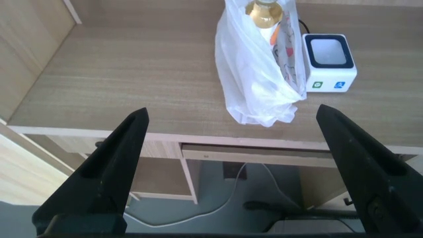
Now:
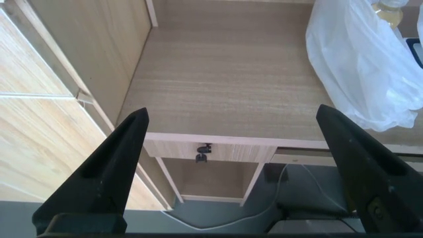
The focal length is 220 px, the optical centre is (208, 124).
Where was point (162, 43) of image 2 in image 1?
[82, 40]
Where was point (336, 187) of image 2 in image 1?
[293, 185]
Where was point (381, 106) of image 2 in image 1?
[252, 101]
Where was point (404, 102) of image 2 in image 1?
[268, 96]
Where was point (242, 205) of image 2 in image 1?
[196, 202]
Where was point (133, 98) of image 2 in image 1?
[35, 93]
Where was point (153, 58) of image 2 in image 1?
[68, 55]
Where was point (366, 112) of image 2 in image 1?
[244, 106]
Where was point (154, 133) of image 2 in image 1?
[46, 128]
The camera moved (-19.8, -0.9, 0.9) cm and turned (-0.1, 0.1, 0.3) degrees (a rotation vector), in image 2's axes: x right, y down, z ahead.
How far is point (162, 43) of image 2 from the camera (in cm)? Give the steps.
Match in image 1: (82, 40)
Lens distortion: small
Corrected for the turn = (82, 40) rotated by (0.1, -0.1, -0.3) degrees = (81, 40)
Shift in x = 81 - 162 = -81 px
Pixels from centre = 81 - 208 = -127 px
Depth = (focal length * move right - pixels from centre * move ahead) / shift = (220 * (-19.8) - (-127) * 0.9) / (-81) = (-4356 - (-114.3)) / (-81) = -4241.7 / (-81) = 52.4 cm
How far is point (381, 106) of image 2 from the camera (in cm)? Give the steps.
Match in image 1: (252, 101)
Lens distortion: small
Corrected for the turn = (252, 101) rotated by (0.1, -0.1, -0.3) degrees = (251, 100)
Shift in x = 251 - 381 = -130 px
Pixels from centre = 251 - 208 = 43 px
Depth = (focal length * move right - pixels from centre * move ahead) / shift = (220 * (-19.8) - 43 * 0.9) / (-130) = (-4356 - 38.7) / (-130) = -4394.7 / (-130) = 33.8 cm
